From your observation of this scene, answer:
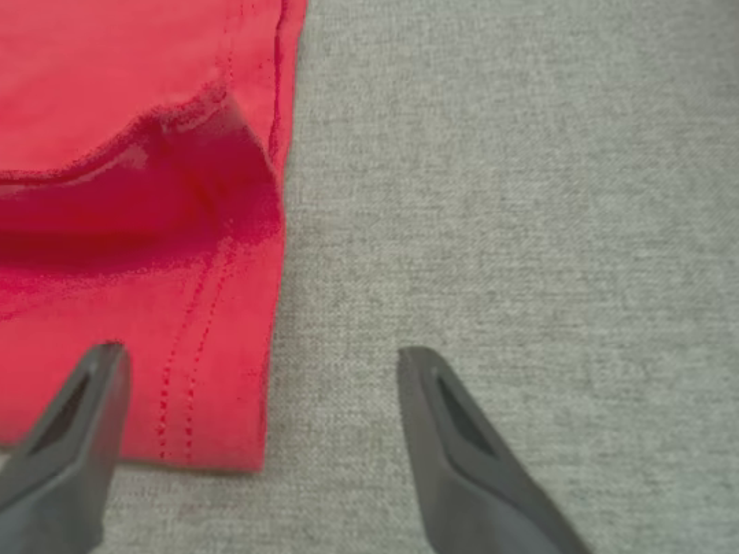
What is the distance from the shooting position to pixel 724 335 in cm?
14.4

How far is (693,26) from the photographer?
208 mm

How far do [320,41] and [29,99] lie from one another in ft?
0.292

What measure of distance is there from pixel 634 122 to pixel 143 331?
0.129 meters

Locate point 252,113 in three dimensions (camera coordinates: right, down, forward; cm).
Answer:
(-3.1, -4.3, 17.8)

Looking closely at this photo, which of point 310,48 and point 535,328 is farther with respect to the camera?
point 310,48

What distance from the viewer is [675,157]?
6.86 inches

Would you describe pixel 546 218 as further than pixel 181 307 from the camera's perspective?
Yes

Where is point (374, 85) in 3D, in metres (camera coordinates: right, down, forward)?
(0.001, -0.053, 0.193)

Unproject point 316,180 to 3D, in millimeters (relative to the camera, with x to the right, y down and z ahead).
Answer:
(-14, -24, 170)

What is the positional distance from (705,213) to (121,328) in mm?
129

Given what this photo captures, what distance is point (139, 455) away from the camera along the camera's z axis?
0.122 m

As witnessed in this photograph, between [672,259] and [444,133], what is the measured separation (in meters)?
0.060

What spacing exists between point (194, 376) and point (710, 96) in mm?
147

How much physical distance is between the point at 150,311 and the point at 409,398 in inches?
2.46

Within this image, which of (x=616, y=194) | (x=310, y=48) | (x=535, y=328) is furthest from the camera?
(x=310, y=48)

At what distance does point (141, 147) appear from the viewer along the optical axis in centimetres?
12.8

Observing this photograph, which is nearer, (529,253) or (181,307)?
(181,307)

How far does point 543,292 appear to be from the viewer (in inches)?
5.91

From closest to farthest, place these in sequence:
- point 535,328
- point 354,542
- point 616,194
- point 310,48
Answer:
point 354,542 < point 535,328 < point 616,194 < point 310,48

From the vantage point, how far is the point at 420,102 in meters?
0.188

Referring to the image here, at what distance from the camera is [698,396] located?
5.36 inches

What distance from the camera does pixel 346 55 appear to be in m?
0.202
